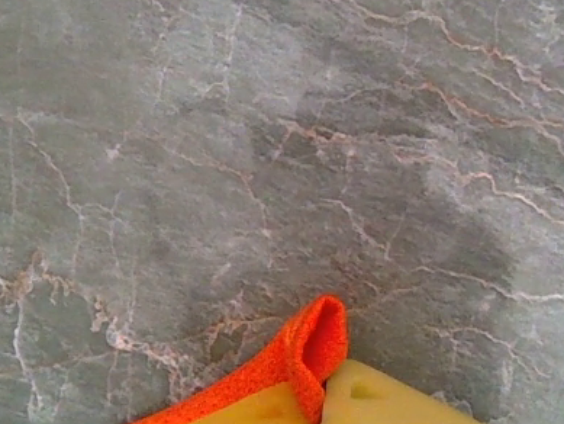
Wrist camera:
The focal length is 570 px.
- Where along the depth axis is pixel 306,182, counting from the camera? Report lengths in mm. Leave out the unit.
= 94
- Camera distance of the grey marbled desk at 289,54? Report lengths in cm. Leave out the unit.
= 9.2
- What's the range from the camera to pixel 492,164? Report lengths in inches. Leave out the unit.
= 3.6
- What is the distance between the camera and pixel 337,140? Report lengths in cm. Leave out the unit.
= 9.3
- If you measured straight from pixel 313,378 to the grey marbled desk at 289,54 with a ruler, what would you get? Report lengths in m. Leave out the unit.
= 0.051
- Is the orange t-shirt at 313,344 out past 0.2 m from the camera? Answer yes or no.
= No
